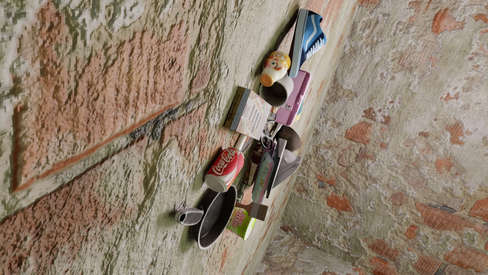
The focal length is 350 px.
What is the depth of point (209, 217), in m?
0.83
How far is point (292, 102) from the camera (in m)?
1.16
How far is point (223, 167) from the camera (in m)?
0.81
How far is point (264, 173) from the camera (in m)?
1.20
